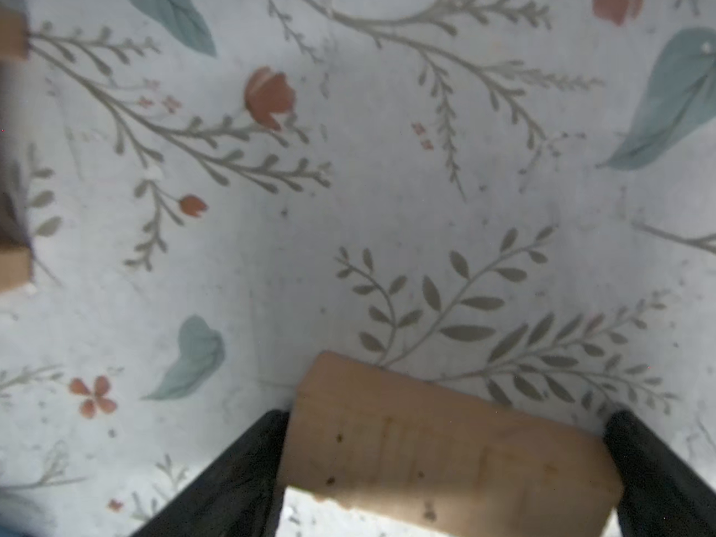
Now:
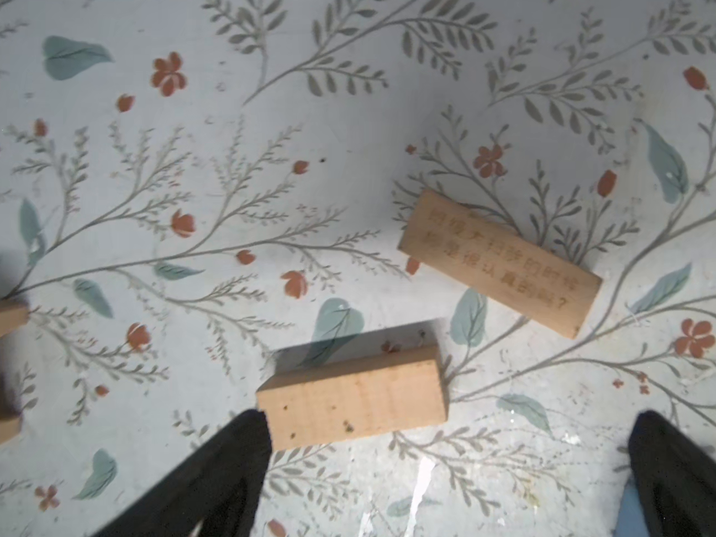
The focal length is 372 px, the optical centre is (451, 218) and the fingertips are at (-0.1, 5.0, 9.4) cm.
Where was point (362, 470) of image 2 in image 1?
[689, 361]
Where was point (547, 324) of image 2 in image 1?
out of view
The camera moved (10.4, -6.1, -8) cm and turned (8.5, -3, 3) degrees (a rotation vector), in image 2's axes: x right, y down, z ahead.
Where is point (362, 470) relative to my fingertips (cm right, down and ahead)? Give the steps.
Same point in image 1: (689, 361)
Lens distortion: small
With the camera's turn undone = (689, 361) rotated by (-8.5, 3, -3) degrees = (746, 421)
Disparity in x = 746 − 362 = 384 px
Pixels from centre = 746 − 451 = 295 px
Depth = (focal length × move right − pixels from centre × move ahead) ÷ disparity = (372 × 10.4 − 295 × (-8)) ÷ 384 = (3868.8 − (-2360)) ÷ 384 = 6228.8 ÷ 384 = 16.2 cm
Right of the camera ≈ -3.8 cm
Down from the camera ≈ 10.3 cm
From the fingertips = (right, down, depth) − fingertips = (-3.8, 10.3, 16.2) − (-0.1, 5.0, 9.4) = (-3.7, 5.3, 6.8) cm
Between the fingers? no
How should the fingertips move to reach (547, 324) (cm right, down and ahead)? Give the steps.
Same point in image 1: out of view, so can't triangulate
Estimated depth ≈ 14.1 cm
Right of the camera ≈ 3.7 cm
Down from the camera ≈ 3.7 cm
From the fingertips = (right, down, depth) − fingertips = (3.7, 3.7, 14.1) − (-0.1, 5.0, 9.4) = (3.8, -1.3, 4.7) cm
Between the fingers? no
